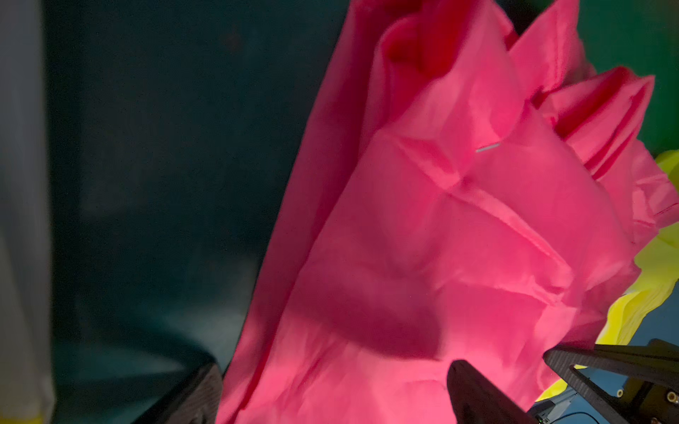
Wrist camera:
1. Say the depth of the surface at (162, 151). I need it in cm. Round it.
Depth: 6 cm.
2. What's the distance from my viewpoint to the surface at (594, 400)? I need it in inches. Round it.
Estimated at 7 in.
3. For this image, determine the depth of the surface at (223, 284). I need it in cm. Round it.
Maybe 8 cm.
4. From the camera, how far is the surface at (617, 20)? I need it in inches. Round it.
It's roughly 4 in from the lens.
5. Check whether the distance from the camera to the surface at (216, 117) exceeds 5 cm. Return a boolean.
True
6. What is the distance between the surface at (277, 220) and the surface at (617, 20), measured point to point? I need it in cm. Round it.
That's roughly 16 cm.
